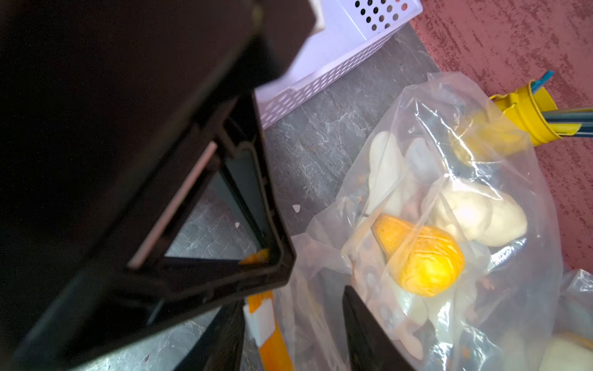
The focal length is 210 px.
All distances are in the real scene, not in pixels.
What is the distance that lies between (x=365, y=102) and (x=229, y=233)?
10.29 inches

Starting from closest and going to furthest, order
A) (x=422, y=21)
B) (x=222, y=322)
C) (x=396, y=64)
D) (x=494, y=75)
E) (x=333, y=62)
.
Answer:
(x=222, y=322) → (x=333, y=62) → (x=396, y=64) → (x=494, y=75) → (x=422, y=21)

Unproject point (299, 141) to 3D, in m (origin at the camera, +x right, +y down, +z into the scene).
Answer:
(0.007, -0.045, 0.245)

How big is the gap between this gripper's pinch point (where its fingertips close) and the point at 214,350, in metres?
0.041

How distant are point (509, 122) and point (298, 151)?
329mm

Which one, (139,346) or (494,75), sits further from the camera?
(494,75)

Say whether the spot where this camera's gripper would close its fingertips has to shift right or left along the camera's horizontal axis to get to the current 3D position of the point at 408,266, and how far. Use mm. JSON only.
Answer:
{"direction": "right", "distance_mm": 123}

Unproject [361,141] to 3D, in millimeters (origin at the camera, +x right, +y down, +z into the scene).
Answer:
(94, -53, 288)

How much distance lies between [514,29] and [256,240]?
22.92 inches

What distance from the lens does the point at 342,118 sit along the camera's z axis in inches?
11.21

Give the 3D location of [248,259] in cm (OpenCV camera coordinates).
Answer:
(-1.9, 3.1, 9.0)

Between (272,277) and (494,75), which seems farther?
(494,75)

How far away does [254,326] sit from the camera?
3.44 inches

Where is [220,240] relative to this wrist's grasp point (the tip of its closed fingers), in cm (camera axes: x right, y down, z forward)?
(-6.3, -0.3, 8.5)

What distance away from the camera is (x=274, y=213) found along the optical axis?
84 millimetres

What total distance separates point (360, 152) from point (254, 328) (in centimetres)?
23.9

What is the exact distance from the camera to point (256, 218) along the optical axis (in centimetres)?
8.3

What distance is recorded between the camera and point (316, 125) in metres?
0.262

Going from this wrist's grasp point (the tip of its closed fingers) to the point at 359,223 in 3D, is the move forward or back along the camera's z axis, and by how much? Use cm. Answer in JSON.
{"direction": "forward", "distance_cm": 14.9}

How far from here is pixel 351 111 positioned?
0.296 meters

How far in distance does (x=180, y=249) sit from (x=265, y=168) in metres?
0.136

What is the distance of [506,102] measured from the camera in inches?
12.33

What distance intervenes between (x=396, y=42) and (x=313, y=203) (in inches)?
14.73

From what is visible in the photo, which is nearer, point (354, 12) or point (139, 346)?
point (139, 346)

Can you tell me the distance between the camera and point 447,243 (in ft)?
0.718

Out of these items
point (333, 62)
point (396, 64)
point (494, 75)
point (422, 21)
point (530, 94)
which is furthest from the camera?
point (422, 21)

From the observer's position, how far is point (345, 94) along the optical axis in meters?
0.302
